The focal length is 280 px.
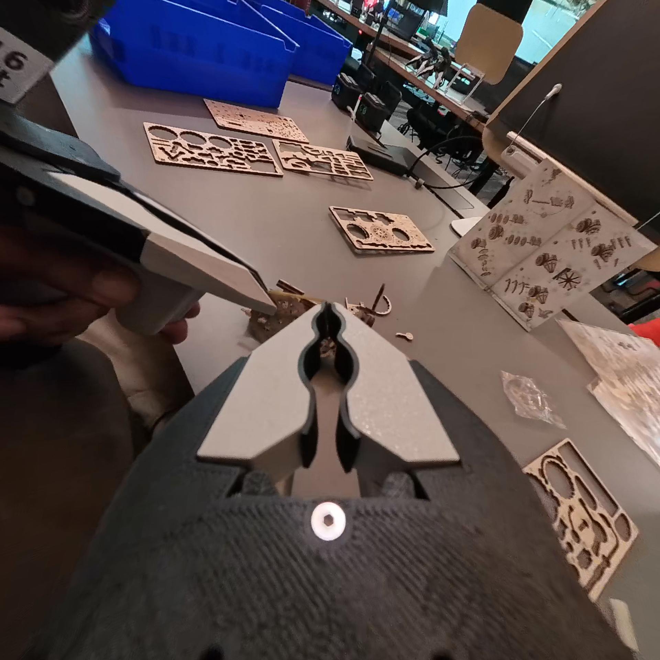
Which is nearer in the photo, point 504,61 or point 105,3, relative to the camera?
point 105,3

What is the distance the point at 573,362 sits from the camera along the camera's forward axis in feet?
1.33

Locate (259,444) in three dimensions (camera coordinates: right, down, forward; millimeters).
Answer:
(-17, 28, 67)

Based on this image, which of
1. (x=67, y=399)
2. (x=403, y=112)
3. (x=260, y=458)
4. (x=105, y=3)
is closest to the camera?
(x=260, y=458)

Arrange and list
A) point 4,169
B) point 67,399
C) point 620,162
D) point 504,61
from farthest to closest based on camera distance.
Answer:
1. point 504,61
2. point 620,162
3. point 67,399
4. point 4,169

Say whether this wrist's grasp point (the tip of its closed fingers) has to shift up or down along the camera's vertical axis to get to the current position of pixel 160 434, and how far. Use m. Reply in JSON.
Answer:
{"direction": "down", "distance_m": 0.041}

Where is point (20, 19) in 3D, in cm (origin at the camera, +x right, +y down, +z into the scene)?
(-12.7, -12.7, 11.3)

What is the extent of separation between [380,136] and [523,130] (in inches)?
14.40

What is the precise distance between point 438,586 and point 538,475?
0.29 m

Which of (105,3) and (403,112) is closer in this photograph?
(105,3)

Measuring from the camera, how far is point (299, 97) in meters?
0.66

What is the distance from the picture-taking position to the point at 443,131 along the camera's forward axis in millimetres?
1786

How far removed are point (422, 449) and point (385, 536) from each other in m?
0.02

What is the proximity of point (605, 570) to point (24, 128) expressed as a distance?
1.552 feet

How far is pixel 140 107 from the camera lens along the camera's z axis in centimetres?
38.6

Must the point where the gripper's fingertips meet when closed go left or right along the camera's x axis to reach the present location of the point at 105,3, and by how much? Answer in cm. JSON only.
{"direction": "left", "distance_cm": 10.2}

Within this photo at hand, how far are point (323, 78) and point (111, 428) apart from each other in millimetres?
1034

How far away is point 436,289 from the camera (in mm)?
389

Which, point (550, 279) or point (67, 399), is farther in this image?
point (550, 279)

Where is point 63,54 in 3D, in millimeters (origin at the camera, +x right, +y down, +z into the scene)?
(-127, -132, 133)

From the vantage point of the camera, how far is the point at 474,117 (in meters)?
1.53

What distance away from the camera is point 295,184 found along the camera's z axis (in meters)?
0.42

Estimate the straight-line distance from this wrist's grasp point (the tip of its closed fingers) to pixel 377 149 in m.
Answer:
0.57

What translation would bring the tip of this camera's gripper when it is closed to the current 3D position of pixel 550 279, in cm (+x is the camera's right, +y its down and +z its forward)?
(31.2, -5.7, 24.0)

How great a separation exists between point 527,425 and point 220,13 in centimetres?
88.6

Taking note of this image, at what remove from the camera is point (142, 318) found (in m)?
0.14

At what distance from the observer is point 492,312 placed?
40.6cm
